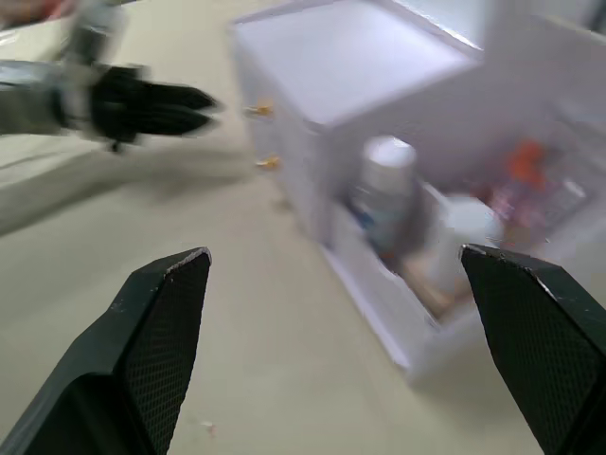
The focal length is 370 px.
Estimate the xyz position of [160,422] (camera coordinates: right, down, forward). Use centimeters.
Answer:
(-2.6, 3.6, 6.7)

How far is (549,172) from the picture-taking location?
0.868 feet

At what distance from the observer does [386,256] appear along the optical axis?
22.4 cm

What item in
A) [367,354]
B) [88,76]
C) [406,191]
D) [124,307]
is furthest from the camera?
[88,76]

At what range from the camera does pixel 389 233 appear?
0.702 feet

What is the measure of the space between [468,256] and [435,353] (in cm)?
11.4

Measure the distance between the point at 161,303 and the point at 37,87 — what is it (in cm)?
34.4

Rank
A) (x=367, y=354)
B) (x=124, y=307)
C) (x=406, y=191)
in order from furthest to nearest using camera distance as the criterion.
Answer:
(x=367, y=354)
(x=406, y=191)
(x=124, y=307)

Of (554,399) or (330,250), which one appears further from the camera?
(330,250)

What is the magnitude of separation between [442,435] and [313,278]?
0.128 metres

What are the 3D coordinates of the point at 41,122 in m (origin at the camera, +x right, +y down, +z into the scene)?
(-0.235, -0.091, 0.330)

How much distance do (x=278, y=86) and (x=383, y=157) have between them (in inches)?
3.37

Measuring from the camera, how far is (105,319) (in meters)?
0.062

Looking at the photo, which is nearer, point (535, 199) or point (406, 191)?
point (406, 191)

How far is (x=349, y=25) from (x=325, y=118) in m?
0.123

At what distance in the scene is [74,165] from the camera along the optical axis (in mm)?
374

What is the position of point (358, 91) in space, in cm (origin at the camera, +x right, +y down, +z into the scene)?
(3.3, -7.9, 21.9)

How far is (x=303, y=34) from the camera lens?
275mm

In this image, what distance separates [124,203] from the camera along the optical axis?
33.6 centimetres

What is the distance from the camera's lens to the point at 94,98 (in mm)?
314

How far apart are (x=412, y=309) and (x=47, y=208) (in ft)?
1.087

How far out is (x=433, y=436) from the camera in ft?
0.684
